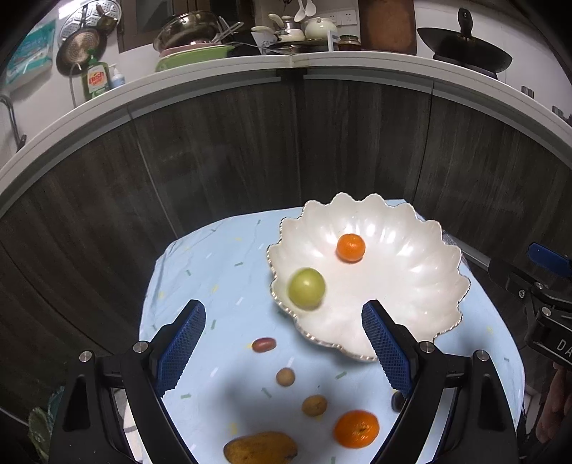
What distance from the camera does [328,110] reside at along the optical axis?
0.493m

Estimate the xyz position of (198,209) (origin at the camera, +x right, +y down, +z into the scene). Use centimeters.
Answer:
(-20.8, -8.3, 51.0)

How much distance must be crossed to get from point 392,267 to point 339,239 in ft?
0.329

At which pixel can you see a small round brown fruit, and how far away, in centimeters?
(285,377), 21.2 centimeters

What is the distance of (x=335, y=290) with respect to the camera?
306 mm

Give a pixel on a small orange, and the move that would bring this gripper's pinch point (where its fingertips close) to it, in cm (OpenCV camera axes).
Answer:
[351,247], offset (10.4, -2.8, 19.0)

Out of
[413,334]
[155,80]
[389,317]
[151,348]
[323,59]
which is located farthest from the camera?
[323,59]

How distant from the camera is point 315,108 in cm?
51.8

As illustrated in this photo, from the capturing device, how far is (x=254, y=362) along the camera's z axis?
0.794ft

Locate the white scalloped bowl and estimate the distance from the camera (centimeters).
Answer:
(411, 286), 29.1 centimeters

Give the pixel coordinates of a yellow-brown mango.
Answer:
(260,448)

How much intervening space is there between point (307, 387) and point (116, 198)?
1.523ft

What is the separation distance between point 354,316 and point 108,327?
605 millimetres

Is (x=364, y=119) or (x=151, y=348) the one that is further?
(x=364, y=119)

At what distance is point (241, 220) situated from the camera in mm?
450

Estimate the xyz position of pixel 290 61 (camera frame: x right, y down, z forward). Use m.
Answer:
(0.019, -0.485, 0.440)

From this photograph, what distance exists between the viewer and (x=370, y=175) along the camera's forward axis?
1.710 feet

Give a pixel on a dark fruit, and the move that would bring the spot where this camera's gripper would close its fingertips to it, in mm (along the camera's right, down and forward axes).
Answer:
(397, 401), offset (129, 143, 44)

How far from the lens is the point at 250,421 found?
185mm

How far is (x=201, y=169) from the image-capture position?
0.464 m

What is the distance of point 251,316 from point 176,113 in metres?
0.410

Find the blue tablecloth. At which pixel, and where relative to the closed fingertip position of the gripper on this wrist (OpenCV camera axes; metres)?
(200,271), offset (-0.139, 0.014, 0.223)

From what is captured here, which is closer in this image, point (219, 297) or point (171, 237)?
point (219, 297)
